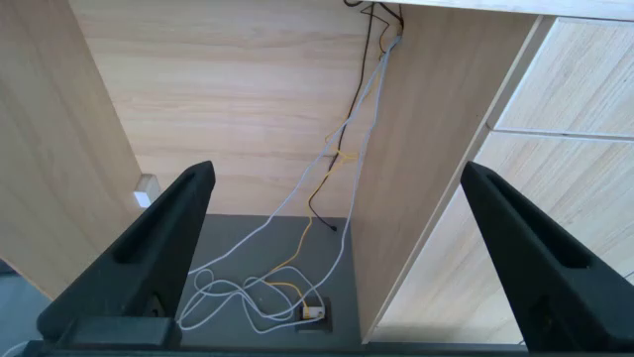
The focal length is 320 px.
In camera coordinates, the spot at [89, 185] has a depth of 82.8 centimeters.
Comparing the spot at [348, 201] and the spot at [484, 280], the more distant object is the spot at [348, 201].
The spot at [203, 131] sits 97.0 centimeters from the camera.
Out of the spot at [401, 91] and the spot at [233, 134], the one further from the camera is the spot at [233, 134].
